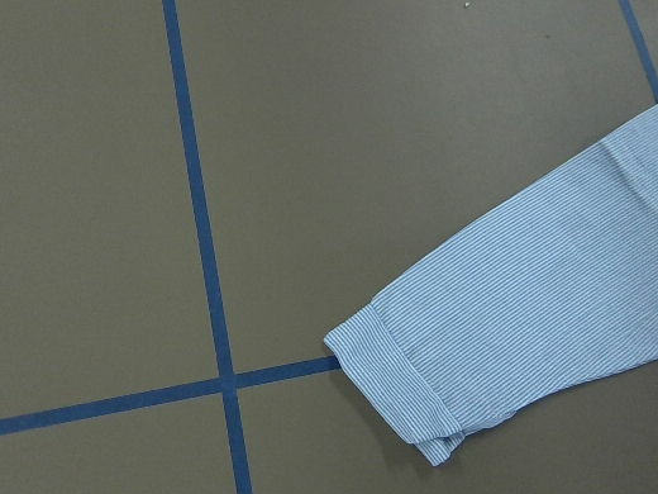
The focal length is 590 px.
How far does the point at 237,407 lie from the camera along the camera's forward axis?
1.305 feet

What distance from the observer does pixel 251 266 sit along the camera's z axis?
1.396 ft

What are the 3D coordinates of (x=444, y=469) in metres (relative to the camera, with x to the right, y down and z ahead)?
(0.080, 0.154, 0.406)

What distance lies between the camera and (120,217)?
42.2 centimetres

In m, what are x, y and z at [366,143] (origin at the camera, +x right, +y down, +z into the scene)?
(0.029, -0.081, 0.465)

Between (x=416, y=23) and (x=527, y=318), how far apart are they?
26.1 centimetres

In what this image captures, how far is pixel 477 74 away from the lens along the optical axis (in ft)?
1.627

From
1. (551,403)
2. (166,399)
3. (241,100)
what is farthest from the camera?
(241,100)

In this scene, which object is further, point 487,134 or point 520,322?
point 487,134

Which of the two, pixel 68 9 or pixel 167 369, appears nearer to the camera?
pixel 167 369

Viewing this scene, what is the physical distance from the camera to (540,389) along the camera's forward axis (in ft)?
1.396

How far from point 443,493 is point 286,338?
0.495 ft

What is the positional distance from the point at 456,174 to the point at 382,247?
8.7cm

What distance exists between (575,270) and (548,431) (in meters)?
0.124

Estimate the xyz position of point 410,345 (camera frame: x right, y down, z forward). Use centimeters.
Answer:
(5.9, 7.1, 42.3)

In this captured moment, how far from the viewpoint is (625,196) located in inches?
18.93

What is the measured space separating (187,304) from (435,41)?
0.979ft

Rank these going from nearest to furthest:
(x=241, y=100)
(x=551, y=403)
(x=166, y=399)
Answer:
(x=166, y=399) → (x=551, y=403) → (x=241, y=100)

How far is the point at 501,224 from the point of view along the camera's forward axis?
460mm

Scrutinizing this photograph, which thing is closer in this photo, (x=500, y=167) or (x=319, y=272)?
(x=319, y=272)

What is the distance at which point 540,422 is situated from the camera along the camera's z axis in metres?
0.424

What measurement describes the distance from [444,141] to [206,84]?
0.193 m

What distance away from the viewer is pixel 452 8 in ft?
1.677
